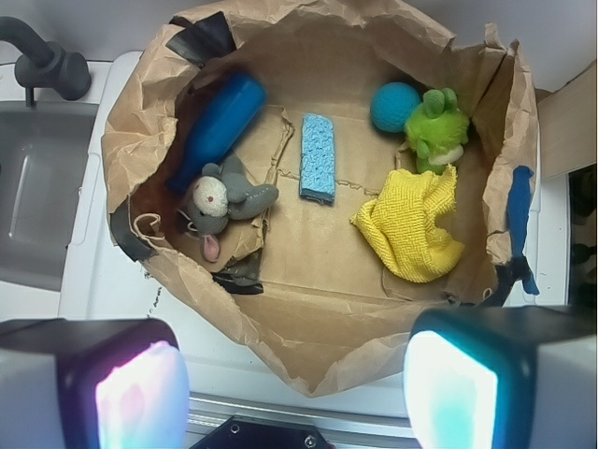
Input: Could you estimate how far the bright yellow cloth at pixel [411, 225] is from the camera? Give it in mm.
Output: About 213 millimeters.
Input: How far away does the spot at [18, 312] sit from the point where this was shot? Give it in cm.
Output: About 27.6 centimeters.
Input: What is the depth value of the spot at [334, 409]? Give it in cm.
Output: About 24.5 centimeters.
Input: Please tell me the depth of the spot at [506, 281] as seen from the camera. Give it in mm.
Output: About 137 millimeters.
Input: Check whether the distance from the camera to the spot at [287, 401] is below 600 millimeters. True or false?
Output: True.
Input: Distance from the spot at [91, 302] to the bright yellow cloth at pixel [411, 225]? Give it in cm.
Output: About 26.6 centimeters.
